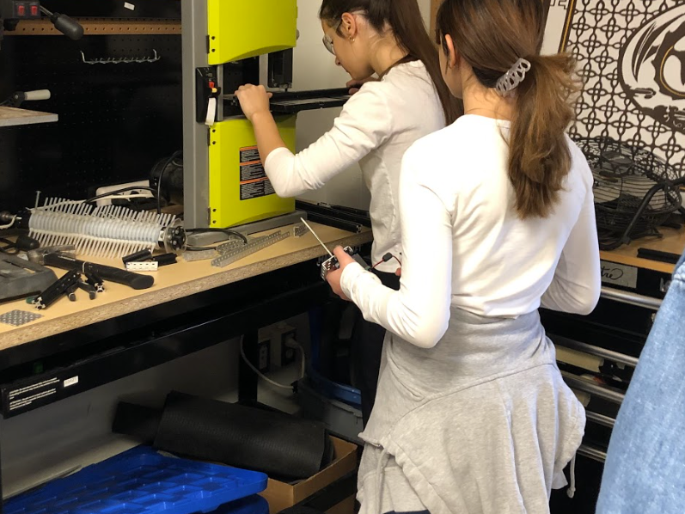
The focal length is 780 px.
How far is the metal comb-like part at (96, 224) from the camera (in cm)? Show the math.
Edge pixels: (28, 219), (184, 242)
Real size ≈ 37.2 cm
Size in the image = √((184 − 28)² + (242 − 219)²) = 158 px
Distance from the camera = focal length × real size ÷ size in the image = 780 × 37.2 ÷ 158 = 183.6 cm
